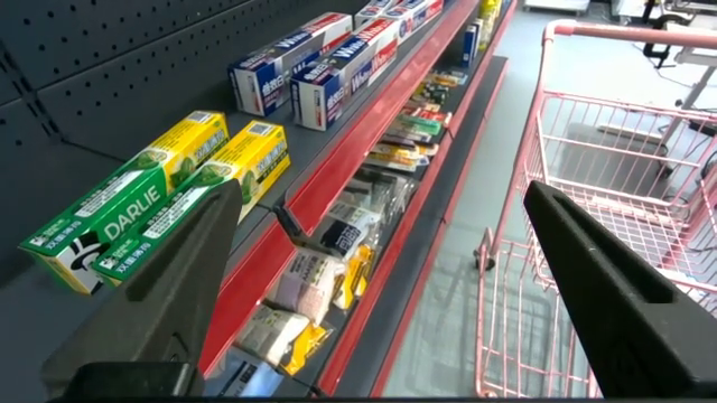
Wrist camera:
In this image, the depth of the point at (271, 207) is roughly three hundred twenty-six millimetres.
Along the camera's viewing axis, the point at (482, 112) is one thousand nine hundred thirty millimetres out.
The point at (409, 128) is at a depth of one thousand one hundred sixty-three millimetres.
The distance of the point at (409, 128) from the point at (130, 218) is about nine hundred seventy-five millimetres.
From where the picture was taken, the point at (509, 297) is about one thousand three hundred thirty-two millimetres away.
Of the point at (314, 102) and the point at (130, 218), nearest the camera position is the point at (130, 218).
